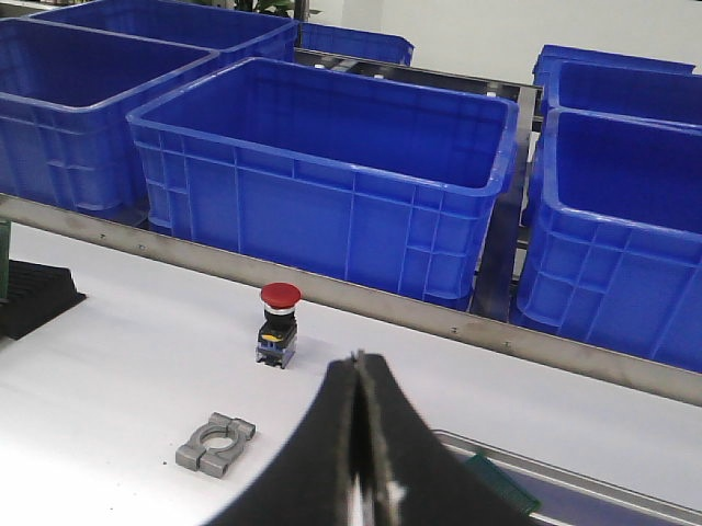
Prompt: Measured from the camera, is the spot at pixel x=95, y=192 farther than the spot at pixel x=188, y=478? (Y/N)
Response: Y.

Prompt: Measured from the camera, is the spot at pixel x=682, y=267 farther than the spot at pixel x=203, y=500? (Y/N)
Response: Y.

Prompt: Measured from the camera, is the spot at pixel x=486, y=152 farther than the spot at pixel x=61, y=390? (Y/N)
Response: Y.

